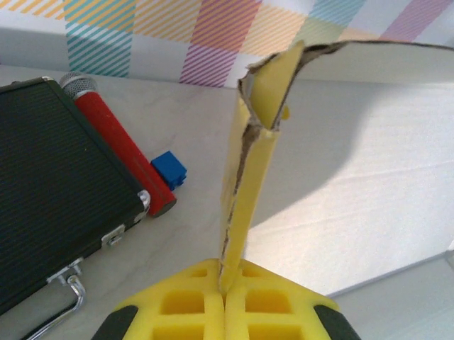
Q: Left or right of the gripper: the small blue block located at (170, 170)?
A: Left
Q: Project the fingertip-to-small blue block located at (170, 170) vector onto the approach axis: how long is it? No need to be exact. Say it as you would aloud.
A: Twenty-six centimetres
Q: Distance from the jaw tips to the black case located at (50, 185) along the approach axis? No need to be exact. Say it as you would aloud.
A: Seventeen centimetres
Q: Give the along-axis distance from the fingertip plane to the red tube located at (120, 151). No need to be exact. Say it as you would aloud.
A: Twenty-five centimetres
